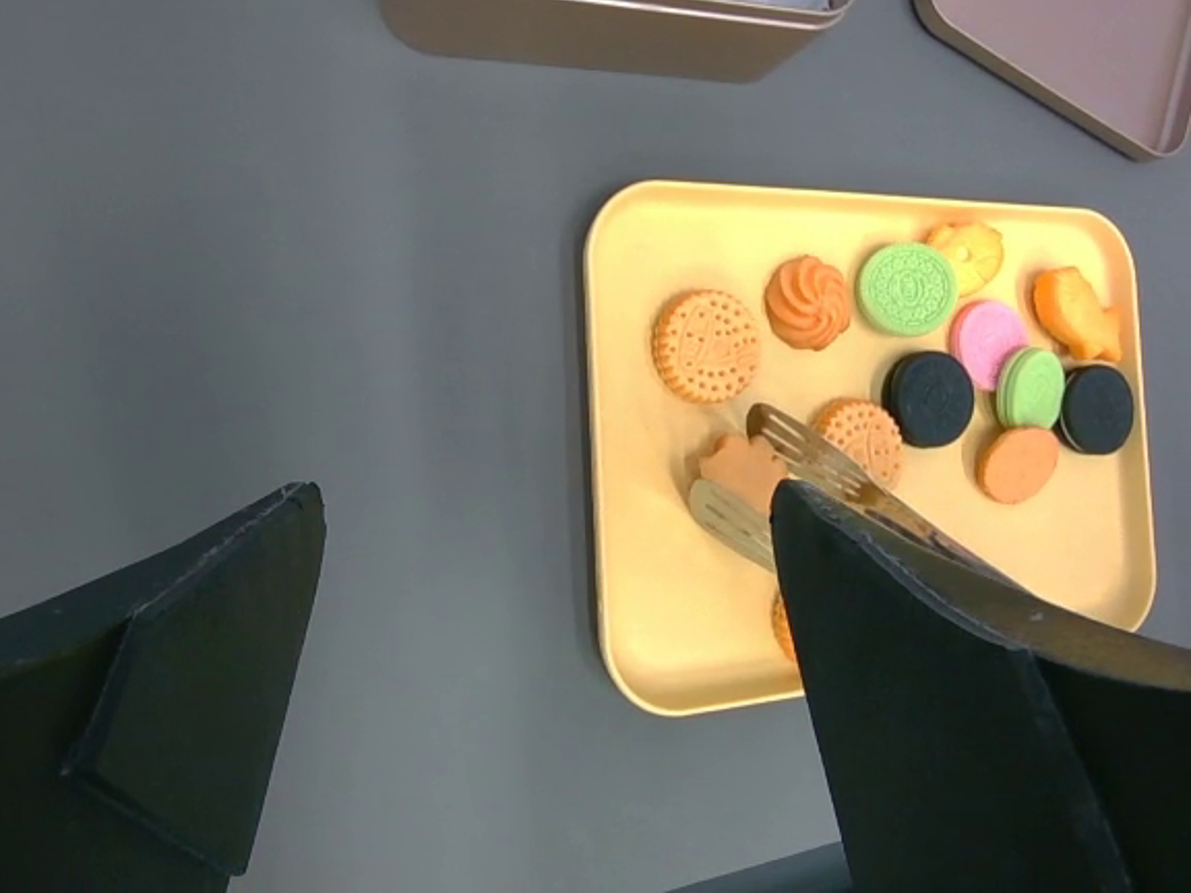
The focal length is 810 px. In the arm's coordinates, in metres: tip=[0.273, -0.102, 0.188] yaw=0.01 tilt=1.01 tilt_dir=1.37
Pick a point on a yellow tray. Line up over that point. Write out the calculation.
Yellow tray: at (687, 643)
Going straight down, the gripper lands at: (409, 493)
Offset right in the picture ≈ 0.118 m
Offset up in the picture ≈ -0.064 m
Picture right, in the arm's axes = (cos(yaw), sin(yaw)) = (cos(0.01), sin(0.01)) = (1.000, 0.010)
Picture up, in the arm's axes = (-sin(yaw), cos(yaw)) = (-0.010, 1.000)
Move = offset right × picture right + offset up × picture up = 0.118 × (1.000, 0.010) + (-0.064) × (-0.010, 1.000) = (0.119, -0.063) m
Target = tip + move = (0.273, -0.102) + (0.119, -0.063) = (0.392, -0.165) m
Length of the move = √(0.119² + (-0.063)²) = 0.135 m
Lined up before the move (within 0.02 m)? 0.135 ≥ 0.02, so no
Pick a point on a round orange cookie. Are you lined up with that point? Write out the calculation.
Round orange cookie: at (706, 335)
Going straight down, the gripper lands at: (409, 493)
Offset right in the picture ≈ 0.122 m
Offset up in the picture ≈ 0.066 m
Picture right, in the arm's axes = (cos(yaw), sin(yaw)) = (cos(0.01), sin(0.01)) = (1.000, 0.010)
Picture up, in the arm's axes = (-sin(yaw), cos(yaw)) = (-0.010, 1.000)
Move = offset right × picture right + offset up × picture up = 0.122 × (1.000, 0.010) + 0.066 × (-0.010, 1.000) = (0.121, 0.067) m
Target = tip + move = (0.273, -0.102) + (0.121, 0.067) = (0.394, -0.035) m
Length of the move = √(0.121² + 0.067²) = 0.138 m
Lined up (within 0.02 m)? 0.138 ≥ 0.02, so no
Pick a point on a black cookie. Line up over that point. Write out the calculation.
Black cookie: at (1096, 418)
Going straight down, the gripper lands at: (409, 493)
Offset right in the picture ≈ 0.341 m
Offset up in the picture ≈ 0.036 m
Picture right, in the arm's axes = (cos(yaw), sin(yaw)) = (cos(0.01), sin(0.01)) = (1.000, 0.010)
Picture up, in the arm's axes = (-sin(yaw), cos(yaw)) = (-0.010, 1.000)
Move = offset right × picture right + offset up × picture up = 0.341 × (1.000, 0.010) + 0.036 × (-0.010, 1.000) = (0.341, 0.039) m
Target = tip + move = (0.273, -0.102) + (0.341, 0.039) = (0.614, -0.063) m
Length of the move = √(0.341² + 0.039²) = 0.343 m
Lined up before the move (within 0.02 m)? 0.343 ≥ 0.02, so no
